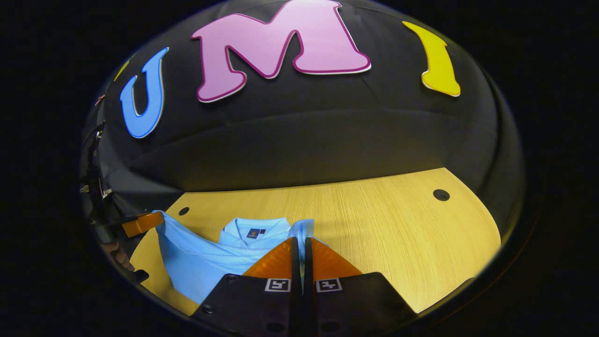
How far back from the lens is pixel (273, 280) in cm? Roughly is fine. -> 6
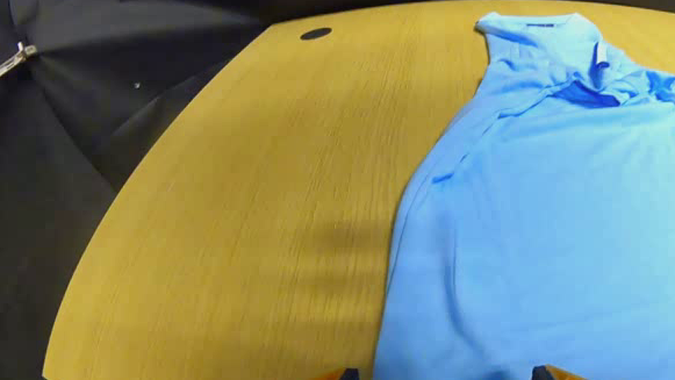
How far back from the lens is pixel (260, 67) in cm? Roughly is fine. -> 54
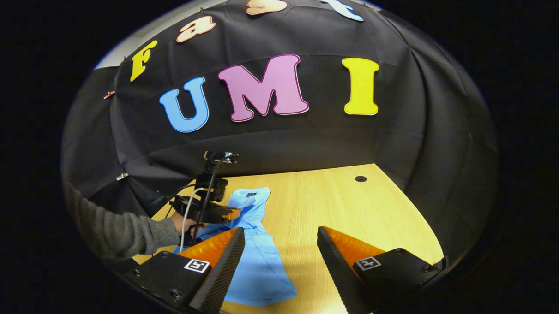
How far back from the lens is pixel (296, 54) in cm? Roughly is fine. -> 45
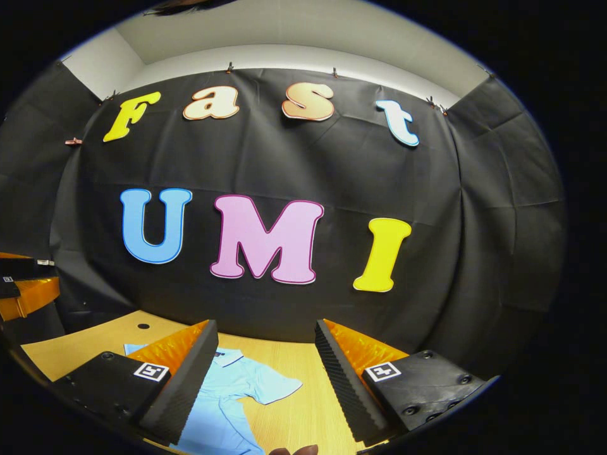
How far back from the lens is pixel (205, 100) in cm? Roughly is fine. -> 59
